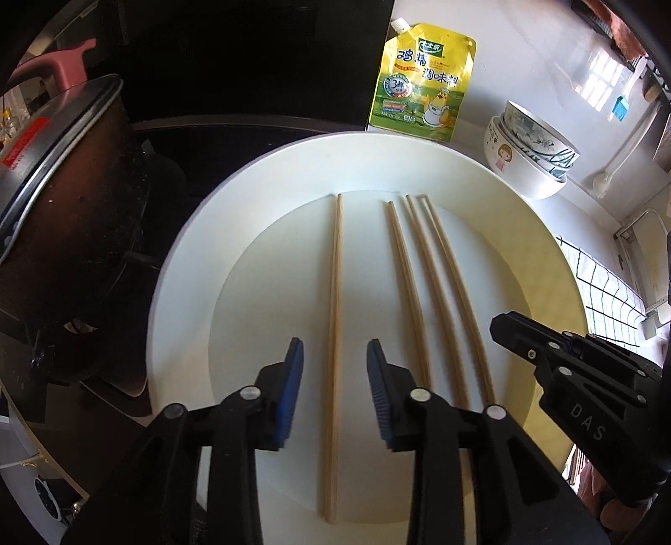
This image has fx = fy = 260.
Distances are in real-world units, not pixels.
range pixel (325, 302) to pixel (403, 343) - 2.3 inches.
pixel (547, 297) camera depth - 6.5 inches.
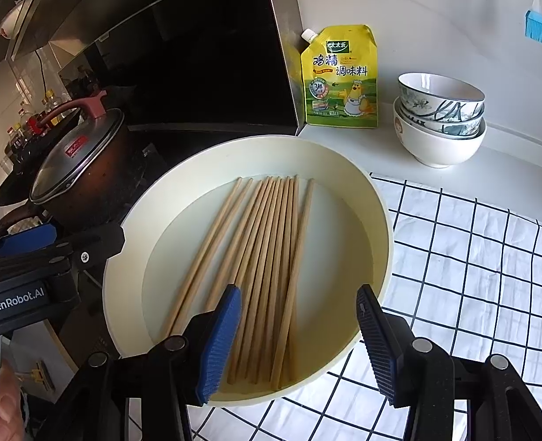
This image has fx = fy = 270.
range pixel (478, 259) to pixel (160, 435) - 12.5 inches.
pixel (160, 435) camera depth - 1.6 inches.
